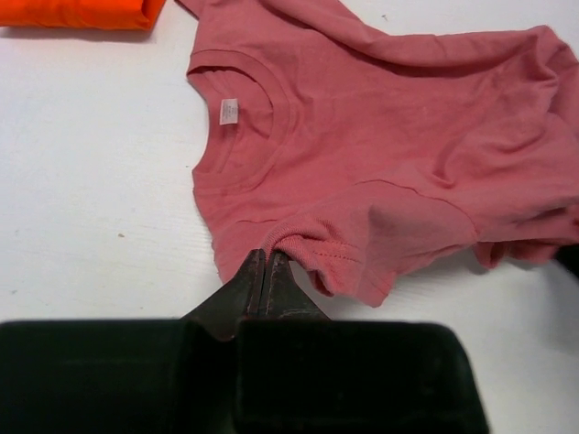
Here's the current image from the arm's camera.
The estimated depth of point (497, 391) from the camera is 33.4 cm.
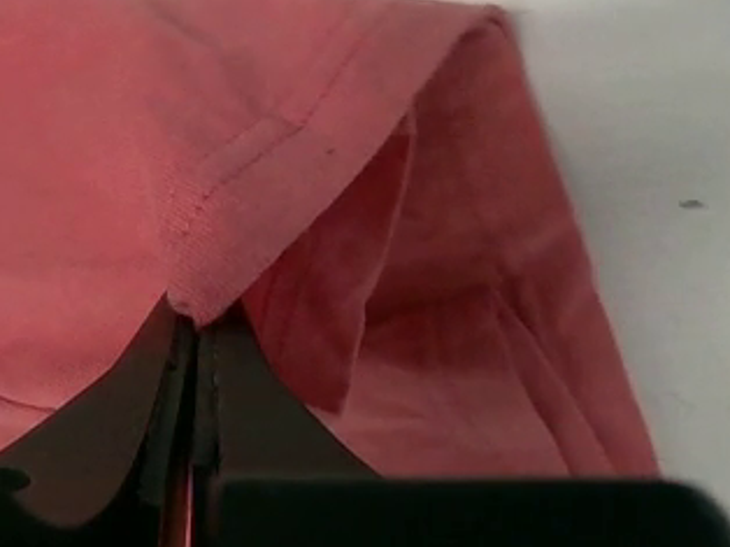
The estimated depth of point (640, 301) from the camera is 22.2 cm.
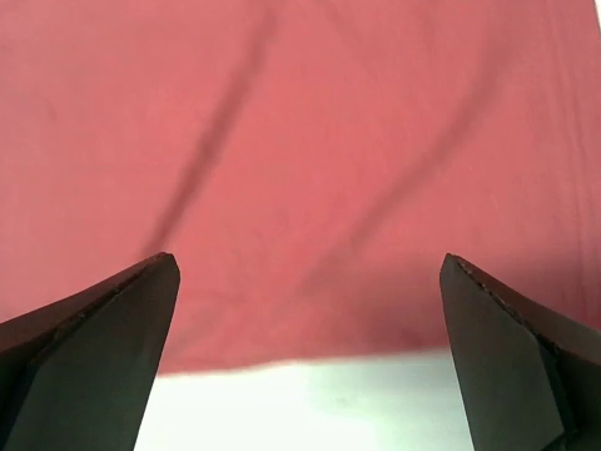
The estimated depth of point (115, 285) from the camera is 11.7 cm.
